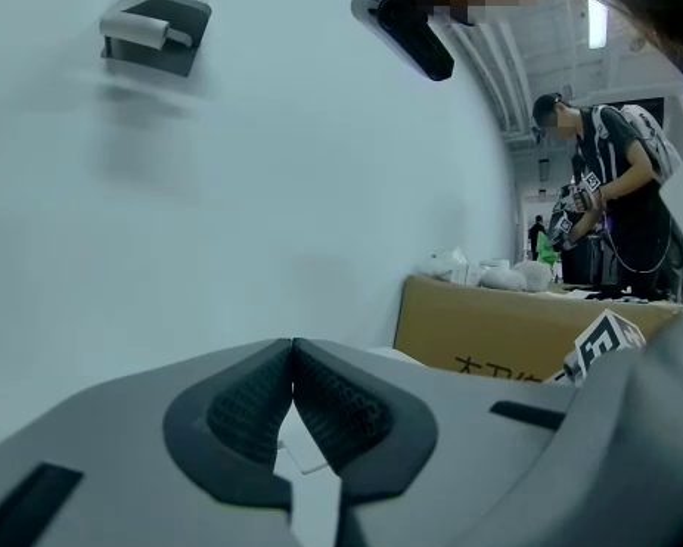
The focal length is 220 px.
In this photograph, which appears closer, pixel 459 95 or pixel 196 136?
pixel 196 136

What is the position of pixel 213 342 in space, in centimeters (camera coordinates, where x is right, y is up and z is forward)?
(-24.3, -14.5, 39.0)

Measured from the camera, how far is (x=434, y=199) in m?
0.899

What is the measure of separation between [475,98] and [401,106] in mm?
1420

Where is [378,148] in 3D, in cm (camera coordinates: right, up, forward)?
(12.6, 37.6, 62.1)

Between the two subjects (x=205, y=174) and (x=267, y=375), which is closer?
(x=267, y=375)

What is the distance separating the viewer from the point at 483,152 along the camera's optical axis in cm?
145.5

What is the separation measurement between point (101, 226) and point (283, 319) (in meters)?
0.404

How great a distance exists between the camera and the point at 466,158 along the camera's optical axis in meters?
1.178

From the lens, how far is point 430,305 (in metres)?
0.740

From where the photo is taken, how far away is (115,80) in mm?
164

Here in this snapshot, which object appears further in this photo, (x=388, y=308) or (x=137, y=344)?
(x=388, y=308)

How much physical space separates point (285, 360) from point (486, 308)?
25.86 inches

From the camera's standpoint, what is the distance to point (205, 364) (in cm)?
7.6

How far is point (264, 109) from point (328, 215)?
11.25 inches

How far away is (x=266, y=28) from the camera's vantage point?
315mm

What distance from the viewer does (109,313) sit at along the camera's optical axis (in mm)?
254

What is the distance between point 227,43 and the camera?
0.897 ft

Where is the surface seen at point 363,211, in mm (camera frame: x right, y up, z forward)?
(65, 170, 611)

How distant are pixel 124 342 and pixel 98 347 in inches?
1.99

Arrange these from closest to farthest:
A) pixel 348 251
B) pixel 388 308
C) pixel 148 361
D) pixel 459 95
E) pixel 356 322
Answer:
pixel 148 361 < pixel 348 251 < pixel 356 322 < pixel 388 308 < pixel 459 95

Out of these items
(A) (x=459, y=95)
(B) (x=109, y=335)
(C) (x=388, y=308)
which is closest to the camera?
(B) (x=109, y=335)

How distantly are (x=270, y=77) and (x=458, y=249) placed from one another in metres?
0.841
